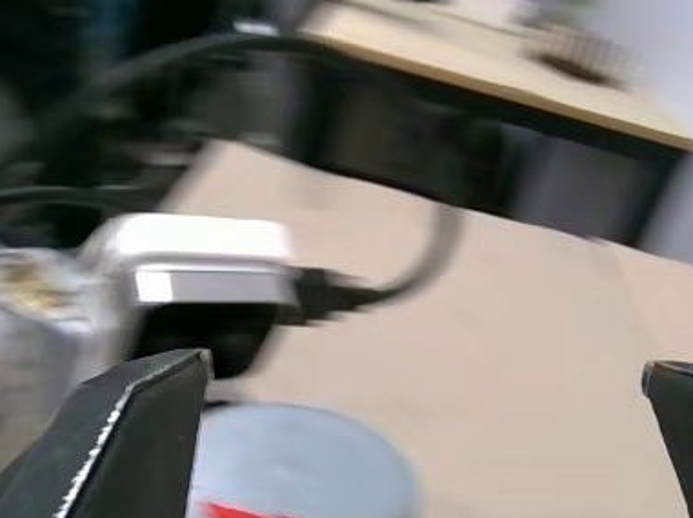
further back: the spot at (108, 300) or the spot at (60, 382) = The spot at (60, 382).
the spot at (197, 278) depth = 18.5 centimetres.
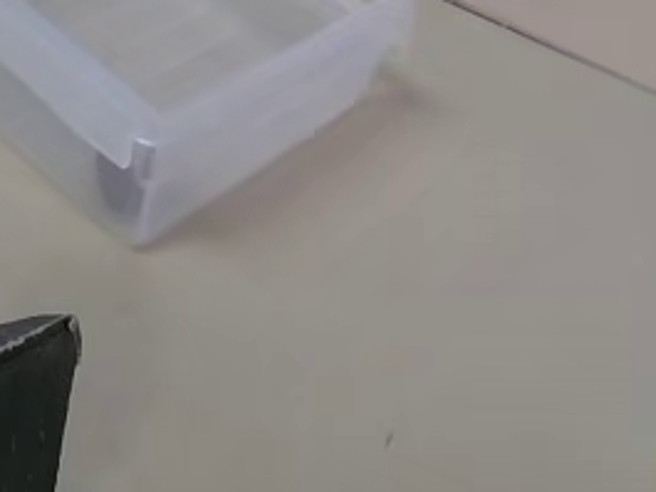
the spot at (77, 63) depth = 19.9 centimetres.
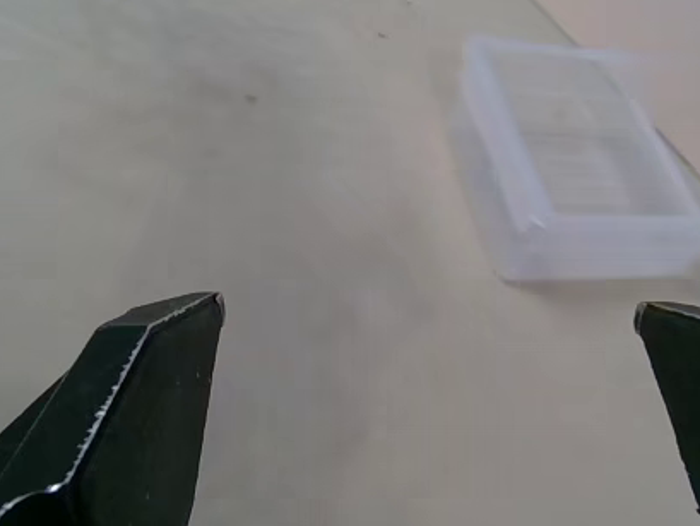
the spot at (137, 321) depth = 8.1 centimetres.
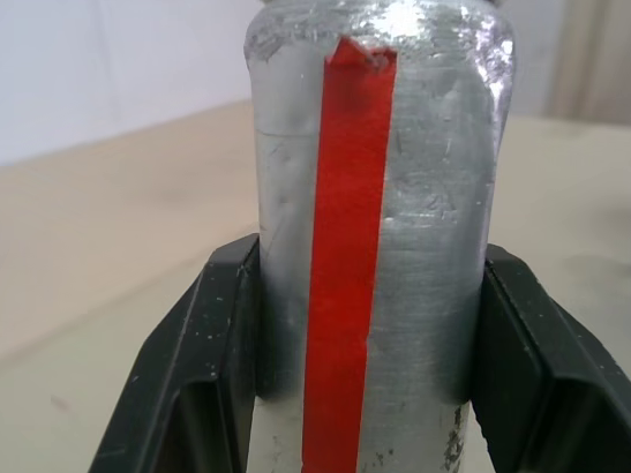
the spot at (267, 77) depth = 6.7 centimetres.
